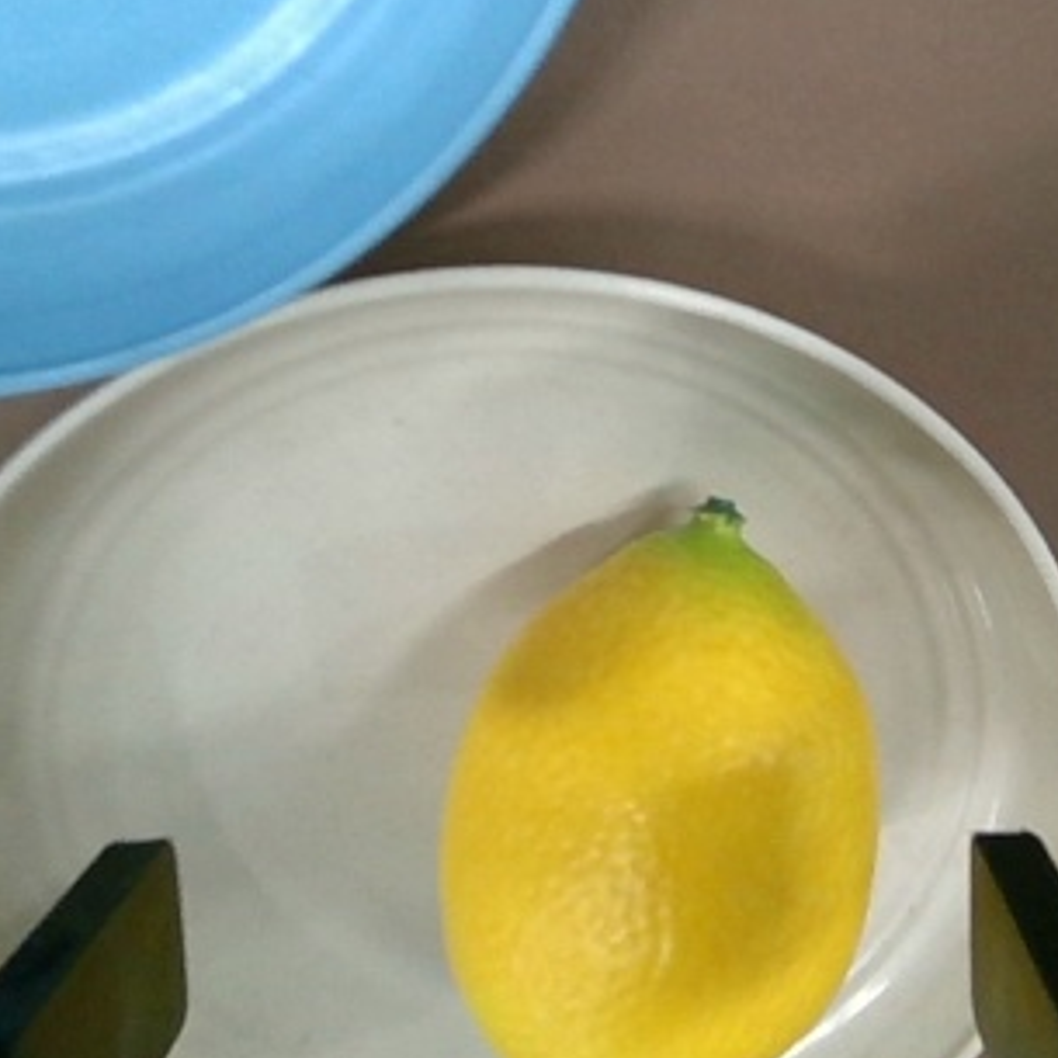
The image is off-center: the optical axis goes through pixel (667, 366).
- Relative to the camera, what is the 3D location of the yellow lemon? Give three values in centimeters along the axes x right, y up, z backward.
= [0.0, -6.3, -18.7]
